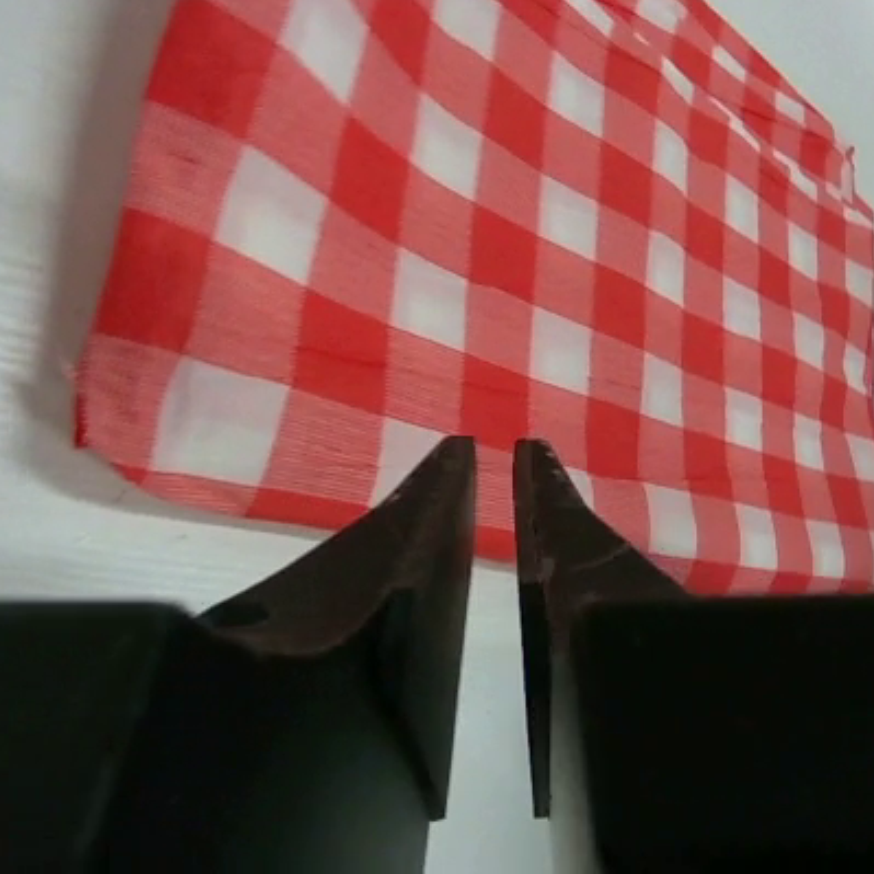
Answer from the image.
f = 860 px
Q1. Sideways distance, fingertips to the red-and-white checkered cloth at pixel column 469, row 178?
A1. left 1.8 centimeters

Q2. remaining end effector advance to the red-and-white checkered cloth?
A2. approximately 15.2 centimeters

